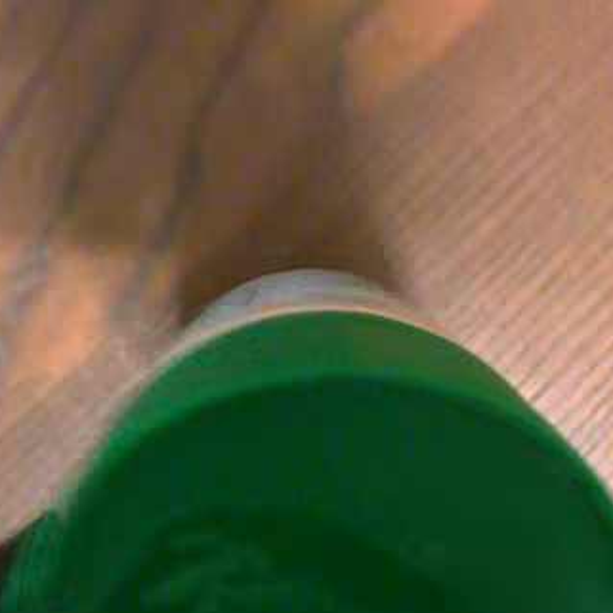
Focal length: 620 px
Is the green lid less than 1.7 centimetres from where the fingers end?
No
